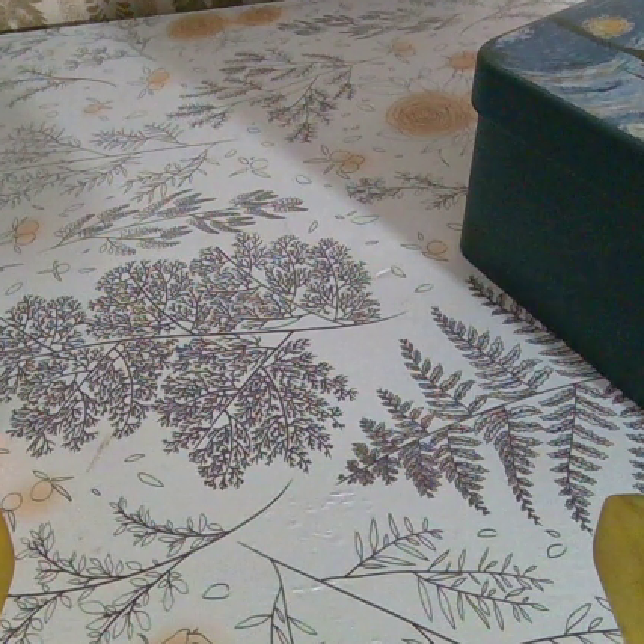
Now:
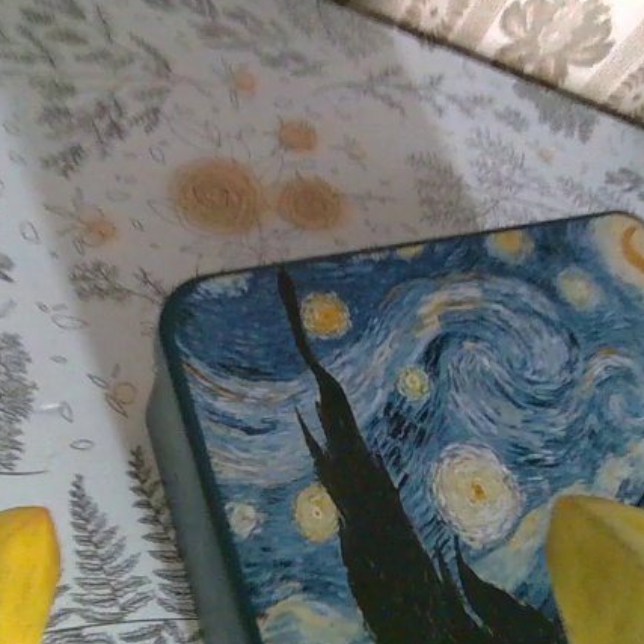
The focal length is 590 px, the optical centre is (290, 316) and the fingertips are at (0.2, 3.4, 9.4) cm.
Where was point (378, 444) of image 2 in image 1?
out of view
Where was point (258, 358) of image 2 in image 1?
[573, 58]
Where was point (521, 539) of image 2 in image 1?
out of view
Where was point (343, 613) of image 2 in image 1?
out of view
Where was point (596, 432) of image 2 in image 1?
out of view
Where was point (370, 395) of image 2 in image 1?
out of view
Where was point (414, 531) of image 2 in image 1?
out of view
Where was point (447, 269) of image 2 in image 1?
out of view
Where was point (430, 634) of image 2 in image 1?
out of view
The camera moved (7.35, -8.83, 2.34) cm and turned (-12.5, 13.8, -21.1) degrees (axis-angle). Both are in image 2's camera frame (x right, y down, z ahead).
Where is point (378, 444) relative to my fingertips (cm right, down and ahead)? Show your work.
In image 1: out of view, so can't triangulate
Depth by eye ≈ 13.6 cm
Right of the camera = (x − centre x) × depth ÷ focal length = (378 − 290) × 13.6 ÷ 590 = 2.0 cm
Down from the camera = (y − centre y) × depth ÷ focal length = (444 − 316) × 13.6 ÷ 590 = 3.0 cm
From the fingertips = (right, down, depth) − fingertips = (2.0, 3.0, 13.6) − (0.2, 3.4, 9.4) = (1.8, -0.4, 4.2) cm
Would closing now pinch that exact spot? no
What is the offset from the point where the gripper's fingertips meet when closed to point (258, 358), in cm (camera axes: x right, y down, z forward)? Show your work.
In image 1: (573, 58)
Lens distortion: small
Without the rotation = (573, 58) rotated by (12.5, -13.8, 21.1) degrees = (529, 26)
Disparity in y = 26 − 358 = -332 px
Pixels from centre = 26 − 316 = -290 px
Depth = (focal length × move down − pixels from centre × move ahead) ÷ disparity = (590 × (-8.83) − (-290) × 2.34) ÷ (-332) = (-5209.7 − (-678.6)) ÷ (-332) = -4531.1 ÷ (-332) = 13.6 cm
Right of the camera = (x − centre x) × depth ÷ focal length = (258 − 290) × 13.6 ÷ 590 = -0.7 cm
Down from the camera = (y − centre y) × depth ÷ focal length = (358 − 316) × 13.6 ÷ 590 = 1.0 cm
From the fingertips = (right, down, depth) − fingertips = (-0.7, 1.0, 13.6) − (0.2, 3.4, 9.4) = (-0.9, -2.4, 4.2) cm
Would closing now pinch that exact spot? no
